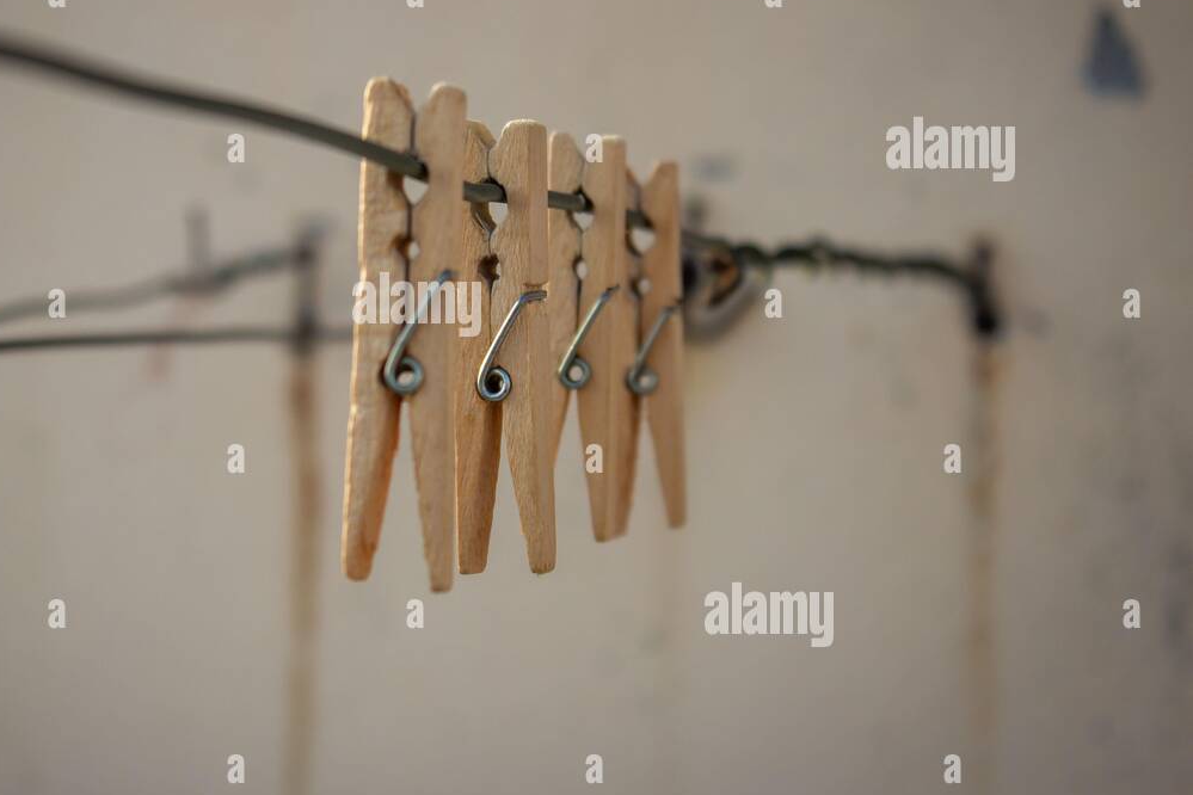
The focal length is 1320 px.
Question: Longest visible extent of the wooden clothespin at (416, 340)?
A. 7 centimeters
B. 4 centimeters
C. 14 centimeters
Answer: A. 7 centimeters

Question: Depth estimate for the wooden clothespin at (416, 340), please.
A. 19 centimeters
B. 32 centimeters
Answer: A. 19 centimeters

